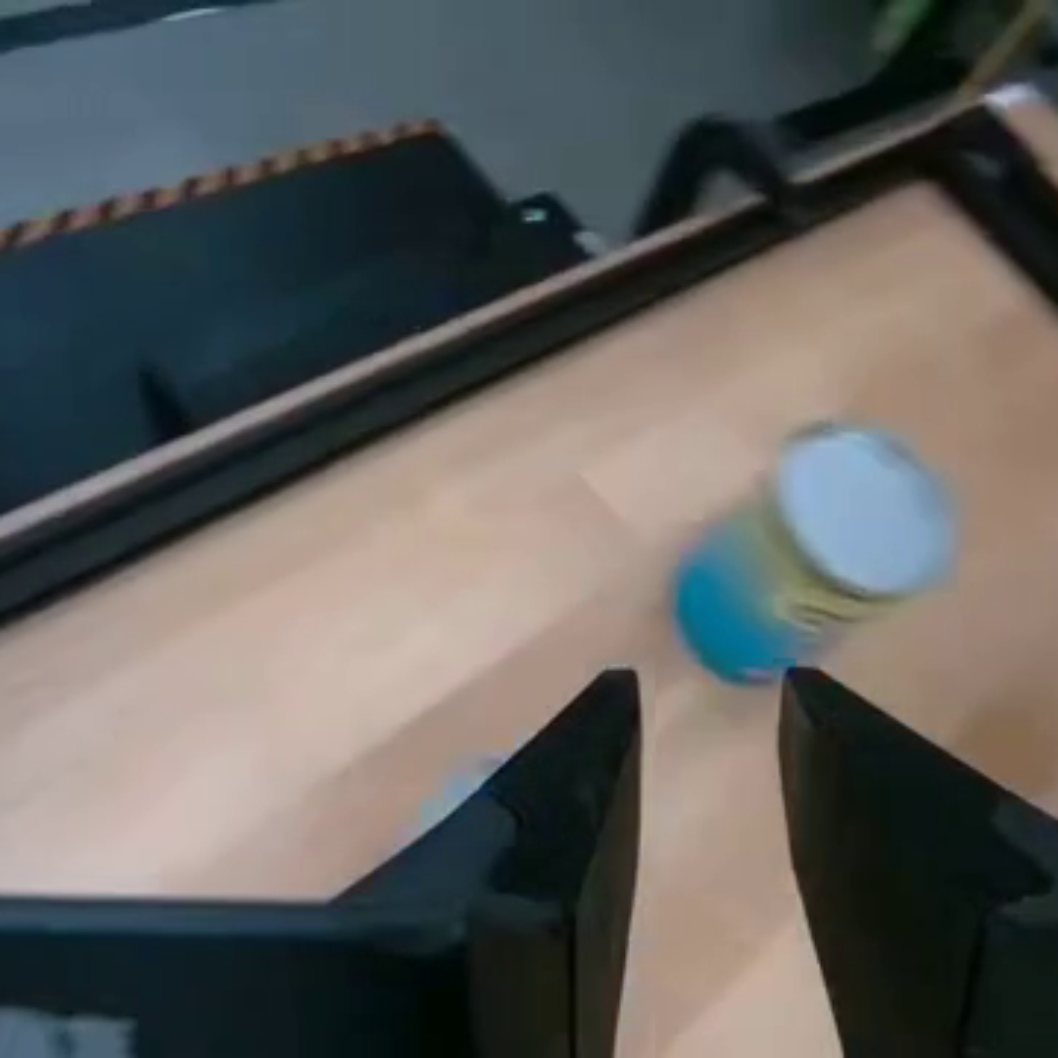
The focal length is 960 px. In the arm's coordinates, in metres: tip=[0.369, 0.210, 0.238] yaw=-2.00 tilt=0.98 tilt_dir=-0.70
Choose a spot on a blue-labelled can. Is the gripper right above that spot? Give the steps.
Blue-labelled can: at (821, 551)
Spot straight below the gripper: (372, 988)
Offset right in the picture ~ 0.111 m
Offset up in the picture ~ 0.123 m
Picture right, in the arm's axes = (cos(yaw), sin(yaw)) = (cos(-2.00), sin(-2.00)) = (-0.416, -0.909)
Picture up, in the arm's axes = (-sin(yaw), cos(yaw)) = (0.909, -0.416)
Move = offset right * picture right + offset up * picture up = 0.111 * (-0.416, -0.909) + 0.123 * (0.909, -0.416) = (0.066, -0.152) m
Target = tip + move = (0.369, 0.210) + (0.066, -0.152) = (0.435, 0.058) m
Length of the move = sqrt(0.066**2 + (-0.152)**2) = 0.166 m
Lined up (within 0.02 m)? 0.166 >= 0.02, so no
